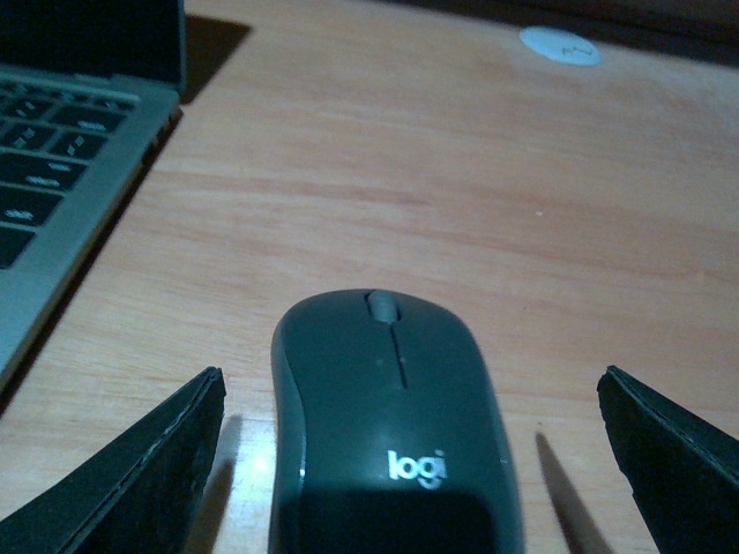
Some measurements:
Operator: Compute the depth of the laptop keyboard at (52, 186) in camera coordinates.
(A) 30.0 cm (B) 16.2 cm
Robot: B
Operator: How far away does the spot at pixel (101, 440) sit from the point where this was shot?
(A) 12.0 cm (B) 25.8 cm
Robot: A
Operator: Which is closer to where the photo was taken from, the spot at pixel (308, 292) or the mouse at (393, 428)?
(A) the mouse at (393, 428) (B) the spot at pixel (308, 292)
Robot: A
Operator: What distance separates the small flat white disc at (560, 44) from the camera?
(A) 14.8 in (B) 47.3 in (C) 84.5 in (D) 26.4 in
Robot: A
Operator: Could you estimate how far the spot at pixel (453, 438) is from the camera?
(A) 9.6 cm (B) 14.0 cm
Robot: A
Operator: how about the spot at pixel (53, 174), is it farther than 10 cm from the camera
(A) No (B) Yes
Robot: B
